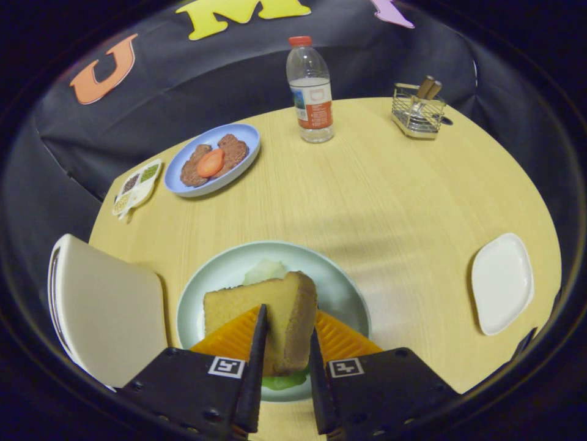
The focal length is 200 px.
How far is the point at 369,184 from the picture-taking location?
263 millimetres

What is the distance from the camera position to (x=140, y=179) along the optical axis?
0.37m

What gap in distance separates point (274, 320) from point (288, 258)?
0.289ft

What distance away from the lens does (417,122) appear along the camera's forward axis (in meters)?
0.27

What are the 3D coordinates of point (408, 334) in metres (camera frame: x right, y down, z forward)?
(0.118, 0.131, 0.139)

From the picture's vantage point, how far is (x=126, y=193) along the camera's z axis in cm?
34.6

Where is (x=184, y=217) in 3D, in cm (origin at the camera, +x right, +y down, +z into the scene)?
(-17.9, -0.7, 28.9)

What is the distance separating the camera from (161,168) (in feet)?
1.31

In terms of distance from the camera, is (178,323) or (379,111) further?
(379,111)

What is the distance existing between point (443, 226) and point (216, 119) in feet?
2.13

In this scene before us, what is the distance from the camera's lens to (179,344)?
0.543 ft

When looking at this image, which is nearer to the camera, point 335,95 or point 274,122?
point 274,122

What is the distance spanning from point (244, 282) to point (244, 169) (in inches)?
7.79

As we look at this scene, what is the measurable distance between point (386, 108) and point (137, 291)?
63.6cm

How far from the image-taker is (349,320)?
0.514 feet

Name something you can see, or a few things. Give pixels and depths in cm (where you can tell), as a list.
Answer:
- plate (211, 288)
- bread (284, 315): 11.3 cm
- greens (284, 380)

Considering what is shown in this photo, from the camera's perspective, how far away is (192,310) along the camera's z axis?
0.573 ft
